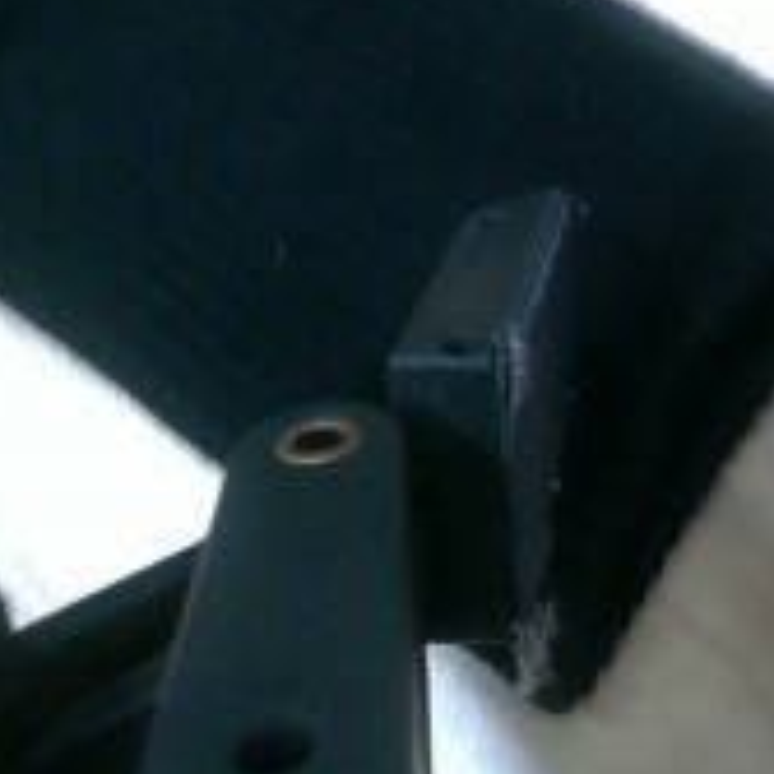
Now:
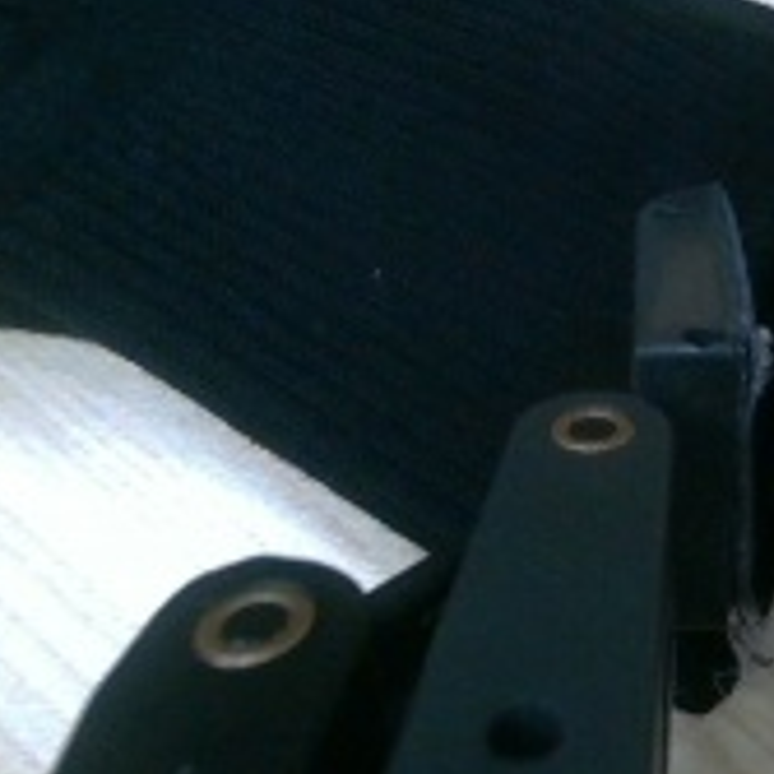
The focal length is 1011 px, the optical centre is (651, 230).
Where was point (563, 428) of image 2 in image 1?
on the gripper
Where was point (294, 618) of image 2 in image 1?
on the gripper
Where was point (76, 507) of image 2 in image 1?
out of view
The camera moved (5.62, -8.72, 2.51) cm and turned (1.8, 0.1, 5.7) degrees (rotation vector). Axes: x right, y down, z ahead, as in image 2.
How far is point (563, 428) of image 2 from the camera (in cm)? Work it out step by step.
In image 1: it moves with the camera, so can't triangulate
Depth by eye ~ 7.2 cm
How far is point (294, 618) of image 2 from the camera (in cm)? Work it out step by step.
In image 1: it moves with the camera, so can't triangulate
Depth by eye ~ 6.0 cm
